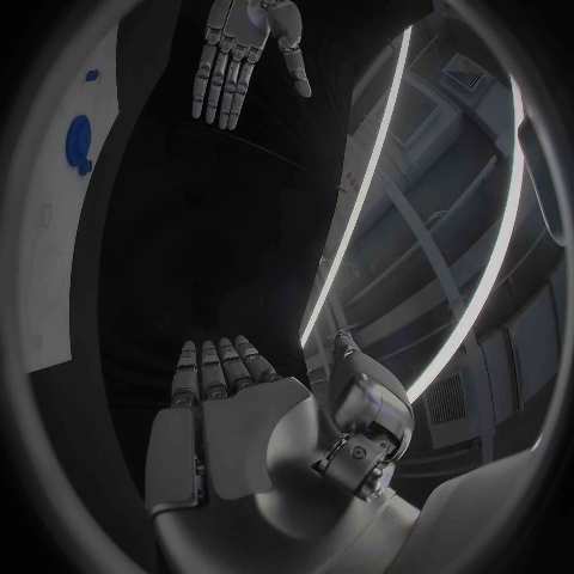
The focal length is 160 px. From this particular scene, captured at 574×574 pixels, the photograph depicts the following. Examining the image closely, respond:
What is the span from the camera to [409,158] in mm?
1373

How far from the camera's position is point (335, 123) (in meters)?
0.873

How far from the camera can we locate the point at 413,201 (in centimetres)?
154.9

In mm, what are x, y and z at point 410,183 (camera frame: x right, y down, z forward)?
(1599, -1025, 1481)

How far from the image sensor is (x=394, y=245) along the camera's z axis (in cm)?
191.1

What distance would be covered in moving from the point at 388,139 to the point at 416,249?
1210 mm

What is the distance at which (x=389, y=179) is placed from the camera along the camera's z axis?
1.672 metres

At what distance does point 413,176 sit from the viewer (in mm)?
1425

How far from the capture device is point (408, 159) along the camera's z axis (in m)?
1.391

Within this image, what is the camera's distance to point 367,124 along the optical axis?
5.749 ft

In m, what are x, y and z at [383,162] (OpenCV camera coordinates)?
(1.321, -1.306, 1.639)

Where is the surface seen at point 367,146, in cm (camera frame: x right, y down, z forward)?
(127.9, -168.4, 188.4)

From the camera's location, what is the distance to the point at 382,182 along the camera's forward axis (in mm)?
1737
